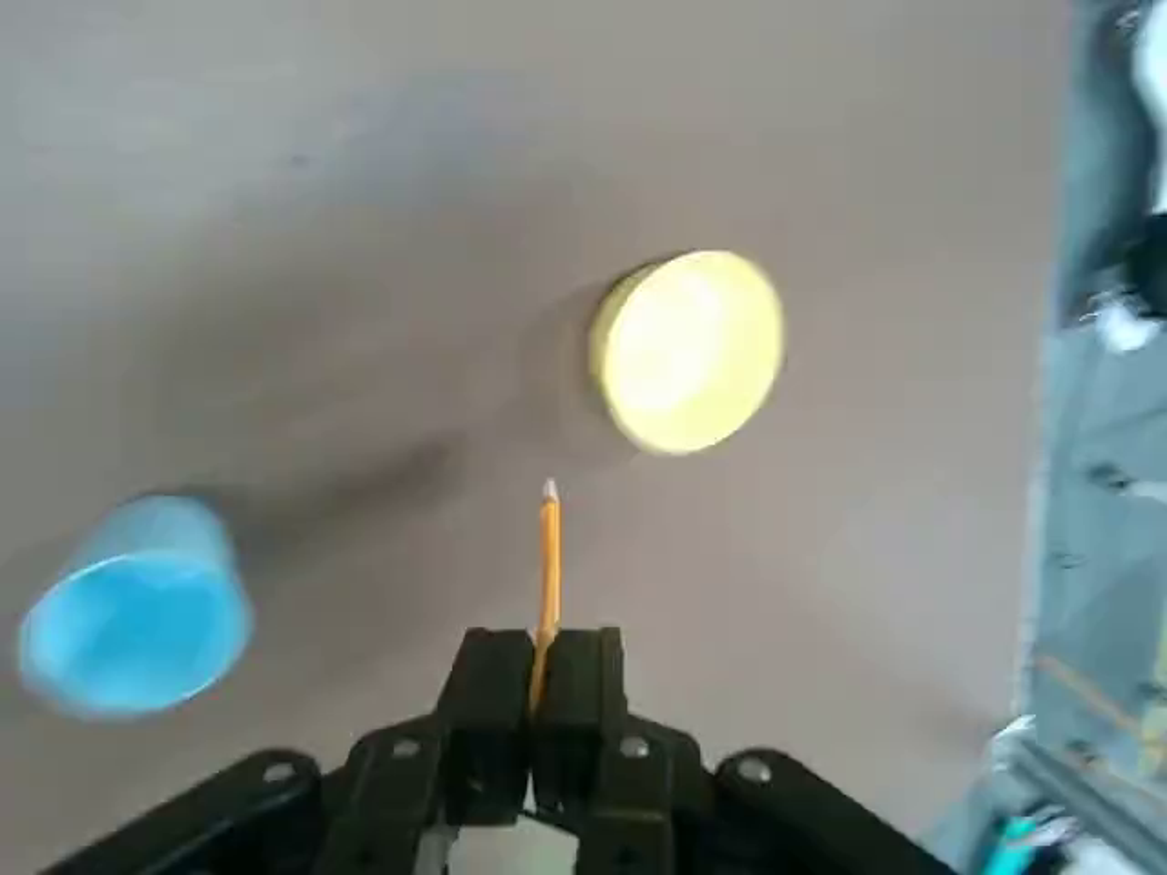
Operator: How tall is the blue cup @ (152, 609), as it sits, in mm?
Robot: It stands 81 millimetres high.
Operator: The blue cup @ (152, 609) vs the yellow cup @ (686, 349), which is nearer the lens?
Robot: It's the blue cup.
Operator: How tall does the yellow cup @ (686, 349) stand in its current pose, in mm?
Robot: Its top is 43 millimetres up.
